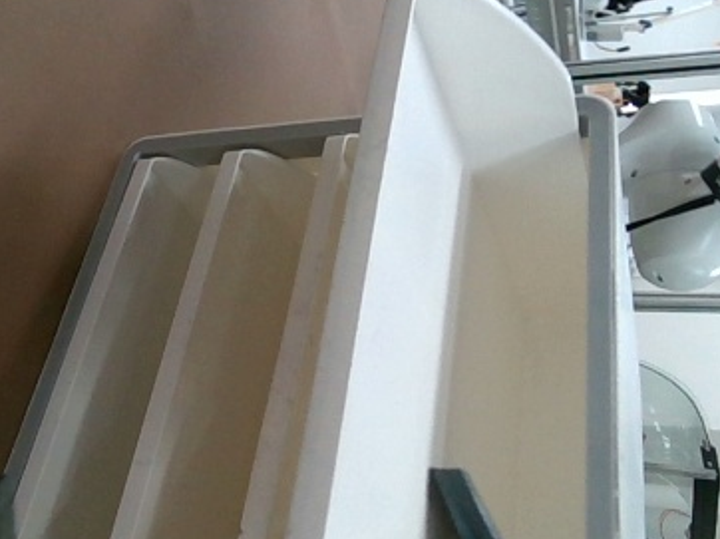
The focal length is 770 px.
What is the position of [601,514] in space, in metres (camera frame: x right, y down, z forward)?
(0.084, 0.086, 0.291)

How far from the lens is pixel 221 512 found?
1.148 ft

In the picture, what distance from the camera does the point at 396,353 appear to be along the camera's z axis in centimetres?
28.7

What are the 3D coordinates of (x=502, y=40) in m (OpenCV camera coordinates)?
(0.063, -0.102, 0.345)

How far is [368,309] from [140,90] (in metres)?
0.300

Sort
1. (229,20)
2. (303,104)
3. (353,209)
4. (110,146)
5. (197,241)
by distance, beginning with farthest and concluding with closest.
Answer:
(303,104), (229,20), (110,146), (197,241), (353,209)

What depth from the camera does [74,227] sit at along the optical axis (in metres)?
0.429

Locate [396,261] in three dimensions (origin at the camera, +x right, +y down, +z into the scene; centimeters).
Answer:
(1.3, -0.3, 29.1)

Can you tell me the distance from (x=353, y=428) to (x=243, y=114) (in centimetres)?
43.5

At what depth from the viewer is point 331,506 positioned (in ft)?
0.747

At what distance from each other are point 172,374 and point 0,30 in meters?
0.198

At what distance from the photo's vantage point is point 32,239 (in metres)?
0.397

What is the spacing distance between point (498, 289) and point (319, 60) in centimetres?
48.7

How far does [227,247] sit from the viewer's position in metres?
0.415

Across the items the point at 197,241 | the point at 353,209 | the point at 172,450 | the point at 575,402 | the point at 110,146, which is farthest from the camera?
the point at 110,146

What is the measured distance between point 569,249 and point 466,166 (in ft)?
0.204

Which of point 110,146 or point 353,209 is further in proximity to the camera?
point 110,146

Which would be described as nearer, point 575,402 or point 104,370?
point 575,402

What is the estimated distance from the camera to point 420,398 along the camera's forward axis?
1.027ft

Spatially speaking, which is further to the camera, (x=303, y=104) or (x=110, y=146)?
(x=303, y=104)

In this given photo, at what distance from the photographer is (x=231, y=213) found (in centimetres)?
42.1

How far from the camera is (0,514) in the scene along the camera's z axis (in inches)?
5.51

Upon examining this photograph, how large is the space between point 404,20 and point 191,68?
28.1 cm
